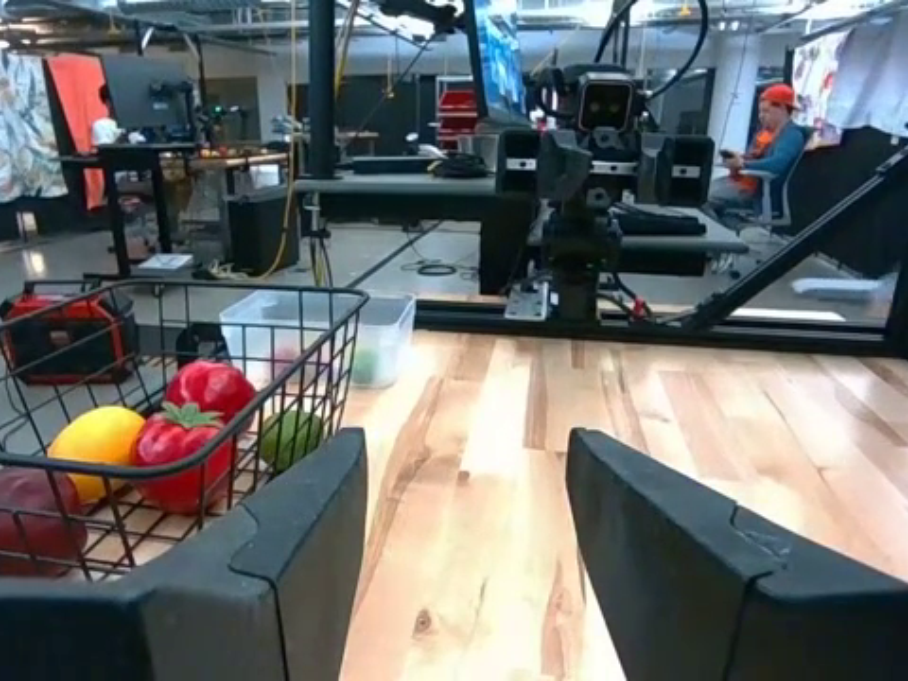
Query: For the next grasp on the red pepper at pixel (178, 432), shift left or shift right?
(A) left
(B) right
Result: A
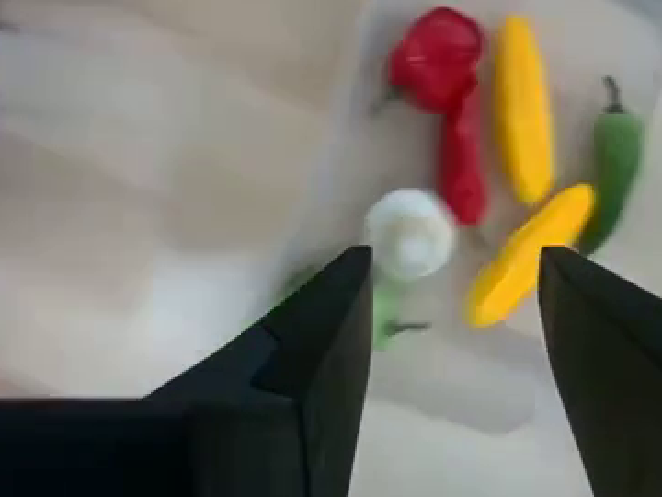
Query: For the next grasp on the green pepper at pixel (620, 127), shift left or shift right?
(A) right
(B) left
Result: A
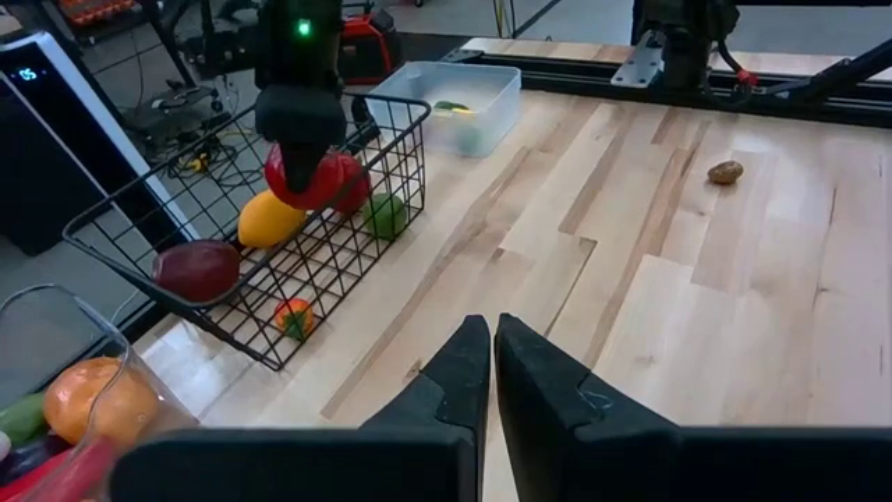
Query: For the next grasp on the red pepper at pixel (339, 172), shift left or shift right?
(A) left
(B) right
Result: A
